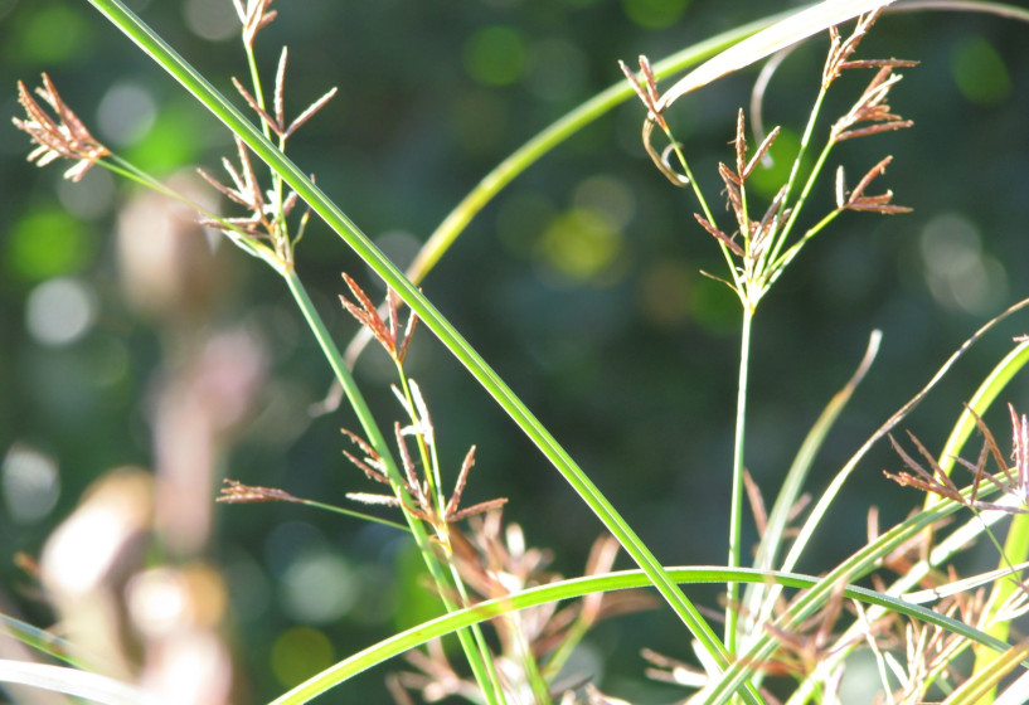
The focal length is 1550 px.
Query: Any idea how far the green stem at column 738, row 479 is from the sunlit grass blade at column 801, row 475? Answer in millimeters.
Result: roughly 107 millimeters
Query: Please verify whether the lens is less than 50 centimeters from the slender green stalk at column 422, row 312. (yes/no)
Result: yes
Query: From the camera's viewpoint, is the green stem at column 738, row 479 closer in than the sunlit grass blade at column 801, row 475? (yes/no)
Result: yes
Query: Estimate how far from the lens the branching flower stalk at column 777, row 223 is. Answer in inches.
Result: roughly 13.7 inches
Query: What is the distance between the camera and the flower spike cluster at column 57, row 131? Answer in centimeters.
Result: roughly 34.9 centimeters
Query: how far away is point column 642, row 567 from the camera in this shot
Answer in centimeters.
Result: roughly 33.6 centimeters
